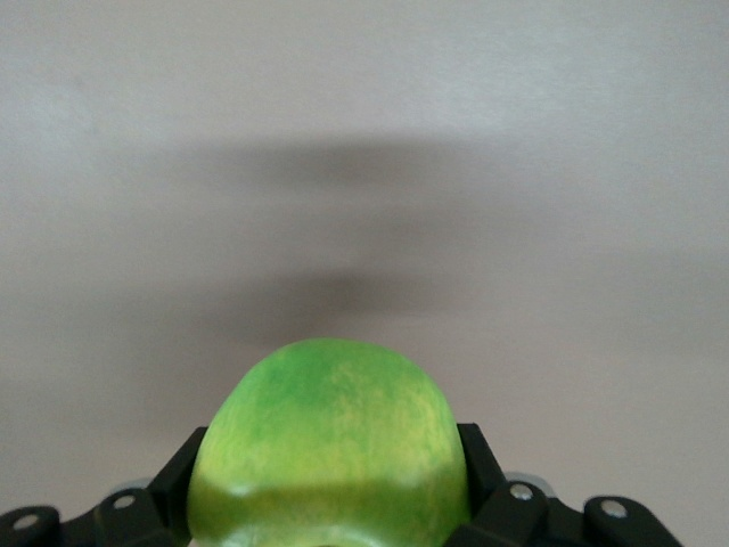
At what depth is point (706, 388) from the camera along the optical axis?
13.28 inches

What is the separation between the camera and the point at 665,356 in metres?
0.33

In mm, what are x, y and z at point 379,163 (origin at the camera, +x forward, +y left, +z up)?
(316, -9, 80)

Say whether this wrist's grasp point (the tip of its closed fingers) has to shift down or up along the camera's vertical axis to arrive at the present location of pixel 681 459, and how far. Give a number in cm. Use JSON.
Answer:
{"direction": "down", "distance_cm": 9.2}

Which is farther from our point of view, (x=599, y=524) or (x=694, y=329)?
(x=694, y=329)

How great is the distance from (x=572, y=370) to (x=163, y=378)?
353 millimetres

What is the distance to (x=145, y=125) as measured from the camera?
1.077 feet

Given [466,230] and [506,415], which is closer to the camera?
[466,230]

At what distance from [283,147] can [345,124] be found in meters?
0.05

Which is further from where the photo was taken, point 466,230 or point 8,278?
point 8,278

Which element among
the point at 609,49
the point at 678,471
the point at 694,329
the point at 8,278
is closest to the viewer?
the point at 609,49

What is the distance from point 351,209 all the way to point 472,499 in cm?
23.8

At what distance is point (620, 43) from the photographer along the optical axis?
273 millimetres

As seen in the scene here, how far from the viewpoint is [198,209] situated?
1.128 feet

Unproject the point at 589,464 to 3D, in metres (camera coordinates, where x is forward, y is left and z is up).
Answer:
(0.372, -0.189, -0.161)

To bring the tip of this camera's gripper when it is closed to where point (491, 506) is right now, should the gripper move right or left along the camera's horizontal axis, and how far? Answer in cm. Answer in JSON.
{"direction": "right", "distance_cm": 4.0}

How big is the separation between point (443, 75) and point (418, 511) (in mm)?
268

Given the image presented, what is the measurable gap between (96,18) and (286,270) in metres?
0.22

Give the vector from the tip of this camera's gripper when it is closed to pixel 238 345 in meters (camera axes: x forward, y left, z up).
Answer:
(0.215, 0.100, -0.001)

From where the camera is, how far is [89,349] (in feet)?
1.31

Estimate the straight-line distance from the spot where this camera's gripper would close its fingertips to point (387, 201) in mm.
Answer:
198

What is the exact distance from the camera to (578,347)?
340 mm

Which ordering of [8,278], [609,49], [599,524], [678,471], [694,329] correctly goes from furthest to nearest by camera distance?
[8,278]
[678,471]
[694,329]
[609,49]
[599,524]

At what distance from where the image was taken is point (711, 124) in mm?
281

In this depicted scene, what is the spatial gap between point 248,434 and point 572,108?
0.932ft

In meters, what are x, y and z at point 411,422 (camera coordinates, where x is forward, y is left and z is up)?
(0.118, -0.012, -0.039)

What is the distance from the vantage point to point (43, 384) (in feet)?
1.38
